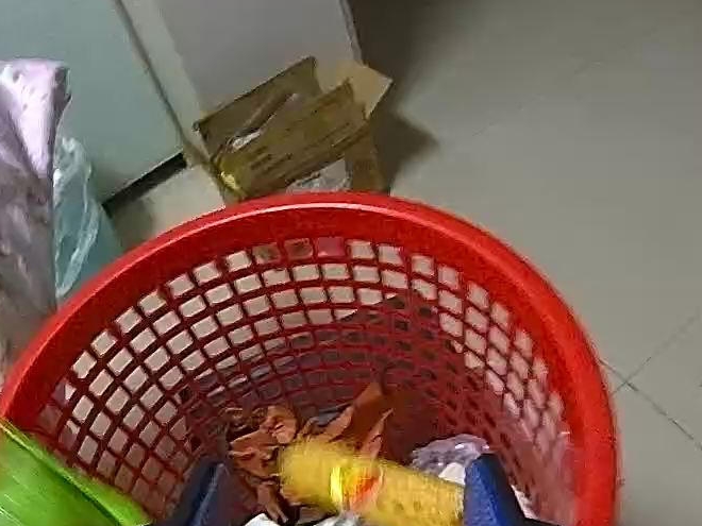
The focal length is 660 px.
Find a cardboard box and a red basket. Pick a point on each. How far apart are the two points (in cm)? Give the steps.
Cardboard box: at (297, 133), depth ≈ 102.9 cm
Red basket: at (297, 301), depth ≈ 26.8 cm
Offset in the image plane ≈ 29.4 cm
Depth offset = 102.9 − 26.8 = 76.1 cm
Distance = √(offset in the image plane² + depth offset²) = √(29.4² + 76.1²) = 81.6 cm
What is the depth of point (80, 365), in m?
0.24
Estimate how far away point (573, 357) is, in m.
0.17
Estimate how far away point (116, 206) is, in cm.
140.9
